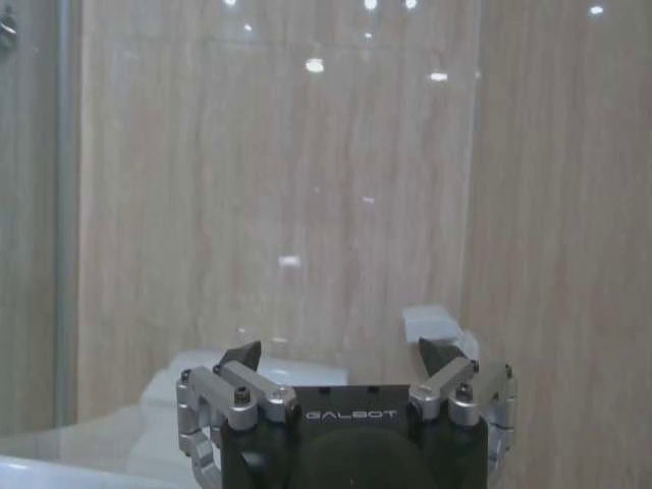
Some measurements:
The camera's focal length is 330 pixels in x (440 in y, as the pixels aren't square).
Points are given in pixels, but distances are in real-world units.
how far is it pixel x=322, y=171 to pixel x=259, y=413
74.3 cm.

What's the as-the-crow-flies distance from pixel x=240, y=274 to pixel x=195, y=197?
19.9 cm.

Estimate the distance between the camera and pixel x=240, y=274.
88.9 cm.

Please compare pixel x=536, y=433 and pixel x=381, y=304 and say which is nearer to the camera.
Pixel x=536, y=433.

